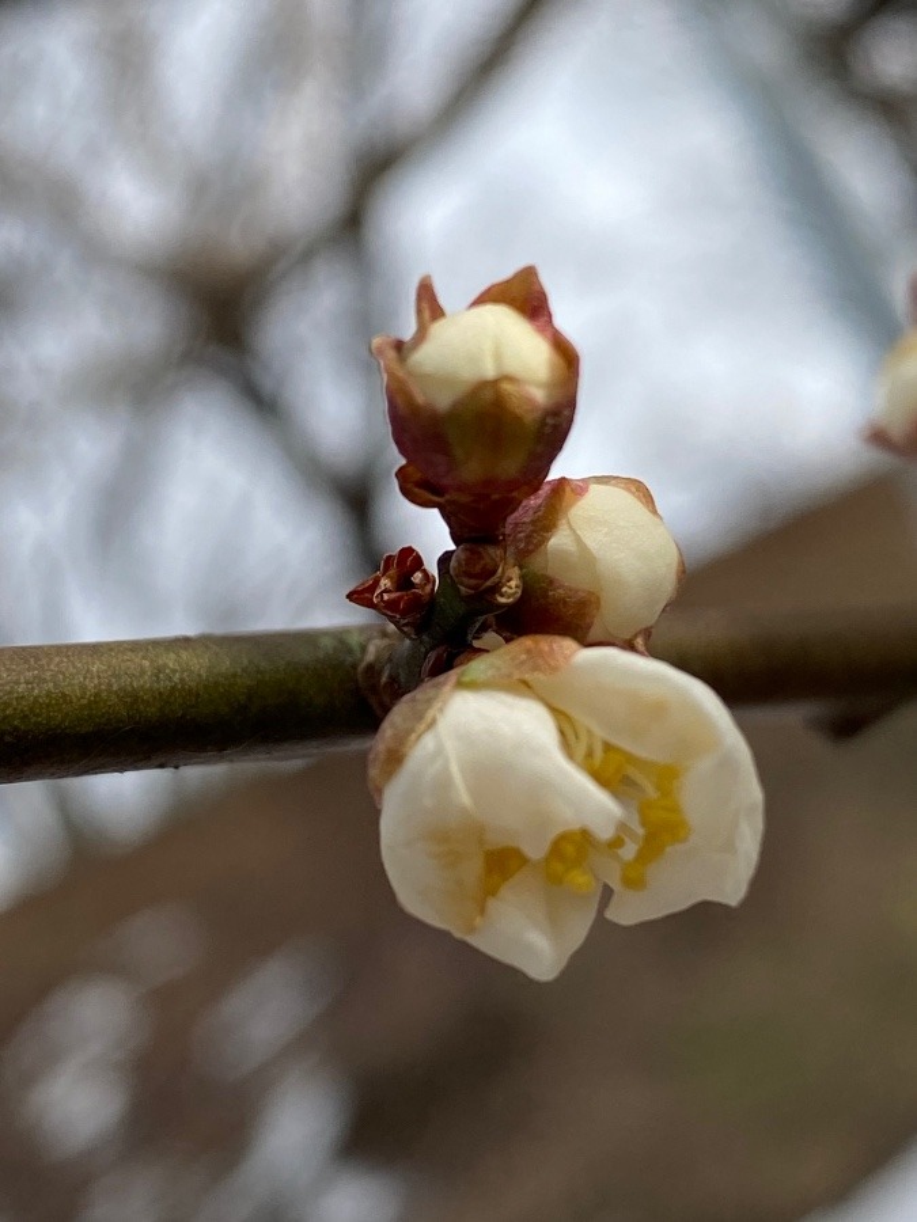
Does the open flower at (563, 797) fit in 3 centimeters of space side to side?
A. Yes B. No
A. Yes

